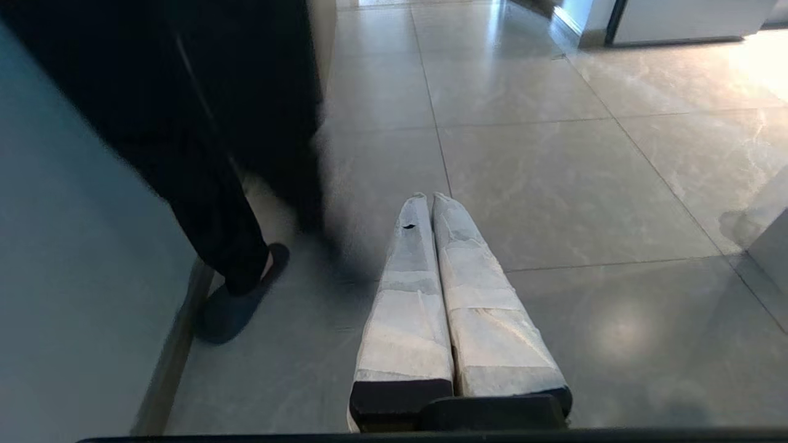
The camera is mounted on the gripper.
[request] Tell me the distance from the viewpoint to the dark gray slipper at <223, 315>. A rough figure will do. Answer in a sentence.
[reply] The dark gray slipper at <223, 315> sits about 889 mm away.
